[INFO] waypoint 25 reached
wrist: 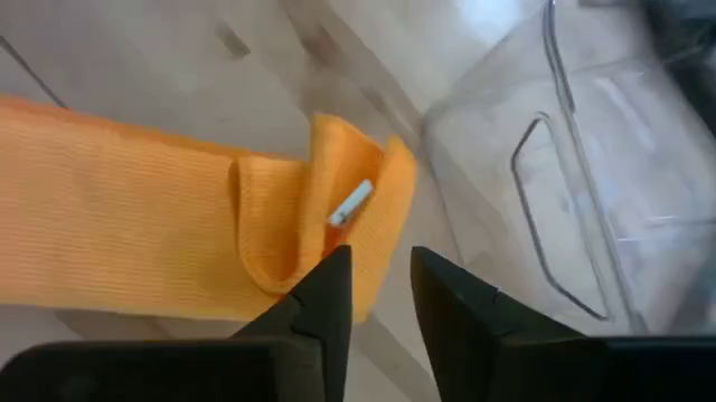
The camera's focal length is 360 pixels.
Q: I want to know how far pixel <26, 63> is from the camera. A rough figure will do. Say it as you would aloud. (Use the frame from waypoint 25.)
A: sixteen centimetres
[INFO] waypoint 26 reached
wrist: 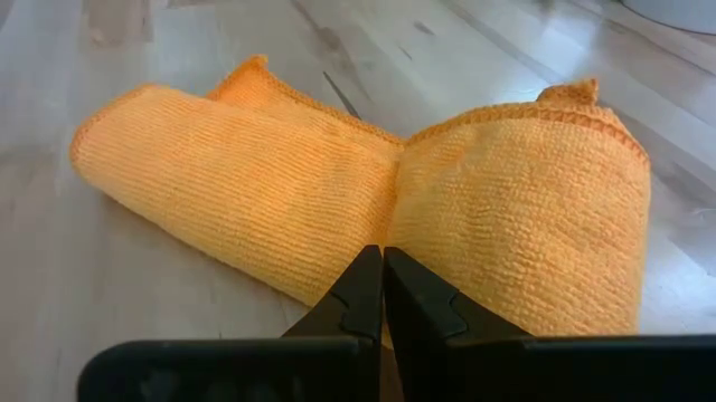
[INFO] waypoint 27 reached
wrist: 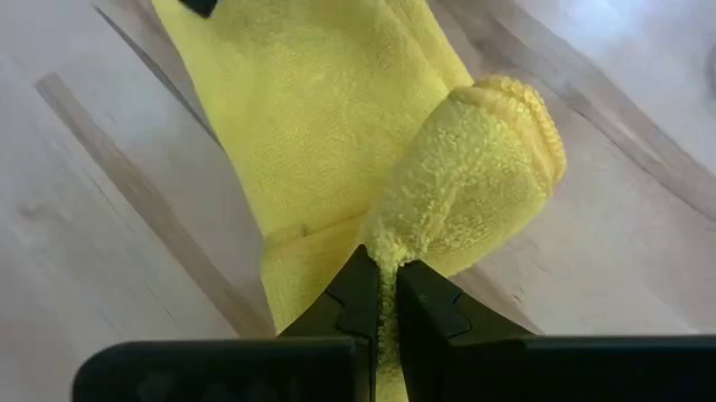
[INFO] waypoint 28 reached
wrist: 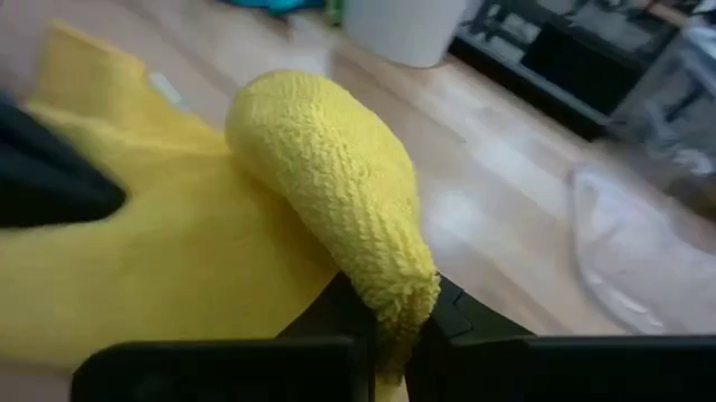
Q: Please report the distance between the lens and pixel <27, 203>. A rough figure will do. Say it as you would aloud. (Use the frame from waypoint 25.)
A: thirteen centimetres
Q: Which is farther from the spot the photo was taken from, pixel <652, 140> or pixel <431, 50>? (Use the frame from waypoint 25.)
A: pixel <652, 140>
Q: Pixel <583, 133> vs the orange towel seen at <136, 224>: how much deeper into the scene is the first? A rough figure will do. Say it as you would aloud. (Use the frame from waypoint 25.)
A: twelve centimetres
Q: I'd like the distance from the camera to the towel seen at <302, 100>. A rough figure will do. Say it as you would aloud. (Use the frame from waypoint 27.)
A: fifteen centimetres
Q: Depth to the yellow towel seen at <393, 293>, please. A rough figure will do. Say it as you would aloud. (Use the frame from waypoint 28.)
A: seven centimetres
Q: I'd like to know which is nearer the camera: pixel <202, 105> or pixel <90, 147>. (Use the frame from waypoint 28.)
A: pixel <90, 147>
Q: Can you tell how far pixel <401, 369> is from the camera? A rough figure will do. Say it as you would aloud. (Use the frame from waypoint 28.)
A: eight centimetres
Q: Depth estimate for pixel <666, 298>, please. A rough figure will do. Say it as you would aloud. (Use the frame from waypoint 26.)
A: twelve centimetres
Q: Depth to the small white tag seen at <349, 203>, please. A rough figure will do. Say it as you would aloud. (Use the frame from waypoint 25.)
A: fourteen centimetres
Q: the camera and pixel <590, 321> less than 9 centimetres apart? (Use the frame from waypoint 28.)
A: no
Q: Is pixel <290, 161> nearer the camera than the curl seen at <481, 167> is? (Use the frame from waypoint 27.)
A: no
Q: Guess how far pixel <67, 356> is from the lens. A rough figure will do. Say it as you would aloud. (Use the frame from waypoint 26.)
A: ten centimetres
